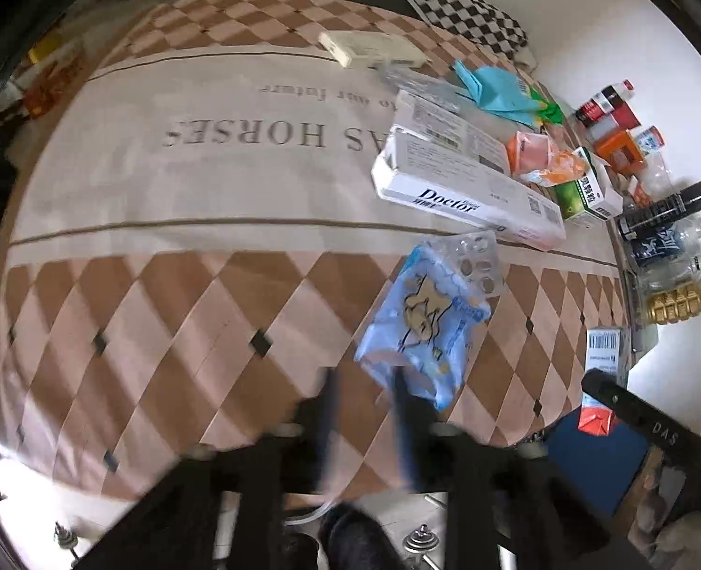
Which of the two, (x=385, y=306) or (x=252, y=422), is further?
(x=385, y=306)

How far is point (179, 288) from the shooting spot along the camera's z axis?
163 millimetres

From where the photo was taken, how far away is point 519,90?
29.9 cm

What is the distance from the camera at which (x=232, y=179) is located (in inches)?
7.43

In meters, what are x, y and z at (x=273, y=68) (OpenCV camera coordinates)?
(-0.080, -0.219, 0.225)

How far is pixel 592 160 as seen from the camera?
24.8 cm

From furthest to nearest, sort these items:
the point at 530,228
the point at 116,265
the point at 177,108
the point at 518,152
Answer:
1. the point at 518,152
2. the point at 530,228
3. the point at 177,108
4. the point at 116,265

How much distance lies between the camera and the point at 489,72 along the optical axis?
0.296 m

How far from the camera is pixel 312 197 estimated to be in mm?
201

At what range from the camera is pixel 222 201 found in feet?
0.601

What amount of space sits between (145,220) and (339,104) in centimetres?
19.2

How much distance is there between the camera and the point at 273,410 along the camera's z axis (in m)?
0.162

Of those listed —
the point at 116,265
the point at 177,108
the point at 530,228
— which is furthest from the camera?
the point at 530,228

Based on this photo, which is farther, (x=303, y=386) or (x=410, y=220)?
(x=410, y=220)

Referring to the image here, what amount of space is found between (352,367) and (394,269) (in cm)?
7.5

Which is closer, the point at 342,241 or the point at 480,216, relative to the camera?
the point at 342,241

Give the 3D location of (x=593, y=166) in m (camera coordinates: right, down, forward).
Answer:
(0.304, -0.158, 0.248)

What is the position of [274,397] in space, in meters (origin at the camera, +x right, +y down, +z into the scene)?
(-0.047, 0.068, 0.164)

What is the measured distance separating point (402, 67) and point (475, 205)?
207mm

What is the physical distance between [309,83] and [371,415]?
0.291 meters

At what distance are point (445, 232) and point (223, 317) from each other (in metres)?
0.178

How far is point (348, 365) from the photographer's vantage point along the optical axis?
18.1cm

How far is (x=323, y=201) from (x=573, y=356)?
0.301 meters
